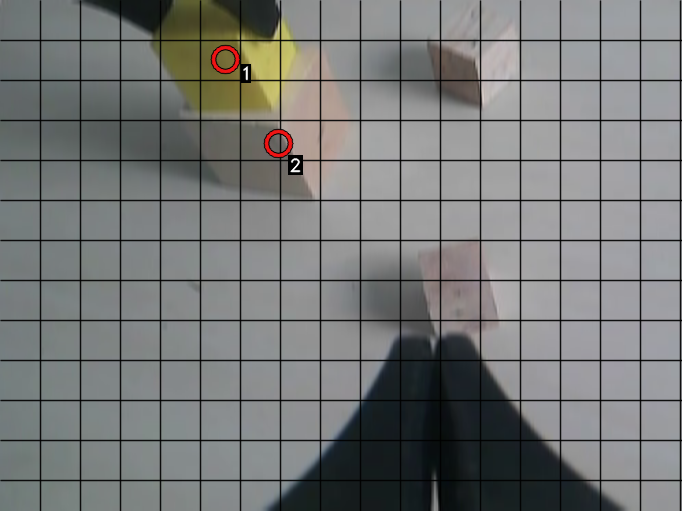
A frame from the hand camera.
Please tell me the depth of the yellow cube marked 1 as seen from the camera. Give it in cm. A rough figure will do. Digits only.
42

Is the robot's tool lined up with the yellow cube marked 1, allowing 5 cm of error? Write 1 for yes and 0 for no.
0

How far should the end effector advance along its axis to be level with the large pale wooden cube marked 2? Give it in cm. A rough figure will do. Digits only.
34

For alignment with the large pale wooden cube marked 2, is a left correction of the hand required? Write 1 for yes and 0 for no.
1

